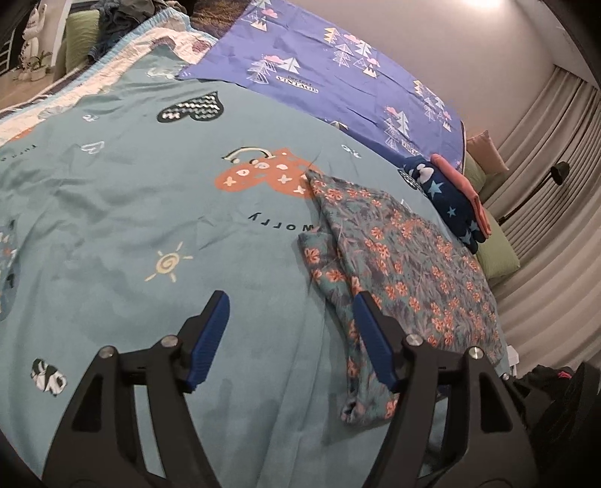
| viewer distance to the teal bedspread at (x=132, y=210) (cm) | 23 |
| deeper of point (x=135, y=165) and point (x=408, y=299) | point (x=135, y=165) |
| nearest pick (point (x=266, y=330), point (x=378, y=321)) | point (x=378, y=321) |
| front-most of the folded floral garment at (x=406, y=263), point (x=289, y=270) | point (x=289, y=270) |
